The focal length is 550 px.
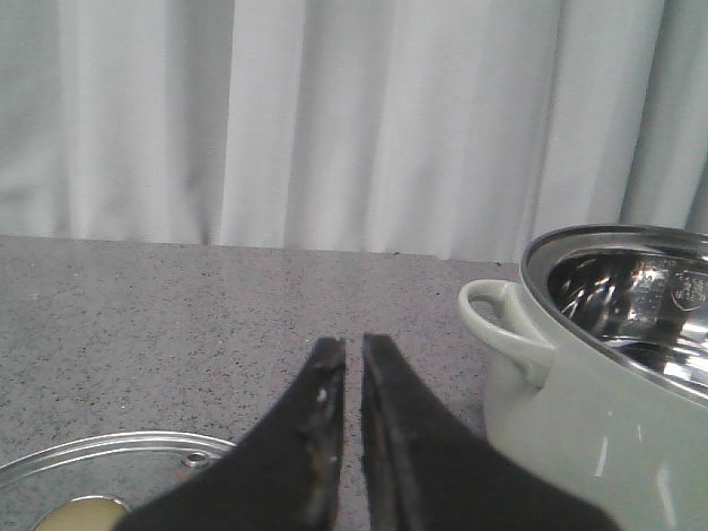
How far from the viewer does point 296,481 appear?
62 mm

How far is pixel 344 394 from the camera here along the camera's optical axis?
90 mm

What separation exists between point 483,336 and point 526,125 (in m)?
0.40

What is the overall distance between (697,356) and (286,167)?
0.43 metres

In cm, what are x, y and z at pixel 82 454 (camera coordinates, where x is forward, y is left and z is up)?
(35.6, 17.0, -11.8)

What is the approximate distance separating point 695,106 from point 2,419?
2.392 feet

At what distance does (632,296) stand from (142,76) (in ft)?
1.70

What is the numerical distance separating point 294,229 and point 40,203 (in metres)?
0.29

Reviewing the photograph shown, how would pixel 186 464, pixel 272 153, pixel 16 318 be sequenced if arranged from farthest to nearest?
pixel 272 153 → pixel 16 318 → pixel 186 464

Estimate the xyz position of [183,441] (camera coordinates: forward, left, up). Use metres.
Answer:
(0.374, 0.112, -0.116)

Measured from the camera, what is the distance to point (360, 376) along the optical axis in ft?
0.34

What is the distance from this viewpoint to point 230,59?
0.60 metres

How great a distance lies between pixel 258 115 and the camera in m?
0.61

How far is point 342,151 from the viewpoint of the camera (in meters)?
0.65

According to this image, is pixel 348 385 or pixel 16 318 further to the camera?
pixel 16 318

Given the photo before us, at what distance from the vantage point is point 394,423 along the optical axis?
7.8 cm

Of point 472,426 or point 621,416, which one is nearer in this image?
point 621,416

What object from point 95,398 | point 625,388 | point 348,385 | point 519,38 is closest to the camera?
point 348,385

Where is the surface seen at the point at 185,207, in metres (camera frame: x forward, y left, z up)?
(0.657, 0.199, 0.069)

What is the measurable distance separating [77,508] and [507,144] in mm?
535

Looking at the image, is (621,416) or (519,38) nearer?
(621,416)

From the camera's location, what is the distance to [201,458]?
360mm

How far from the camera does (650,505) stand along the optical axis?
0.813 feet
